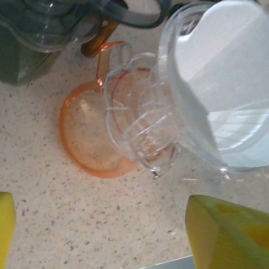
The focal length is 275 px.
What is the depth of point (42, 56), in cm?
21.4
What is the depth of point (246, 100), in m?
0.17
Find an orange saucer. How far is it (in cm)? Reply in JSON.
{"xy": [85, 133], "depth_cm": 29.4}
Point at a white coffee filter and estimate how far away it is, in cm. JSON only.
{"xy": [243, 73], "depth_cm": 17.4}
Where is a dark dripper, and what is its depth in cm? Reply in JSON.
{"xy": [25, 17], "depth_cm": 18.4}
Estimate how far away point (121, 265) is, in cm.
27.5
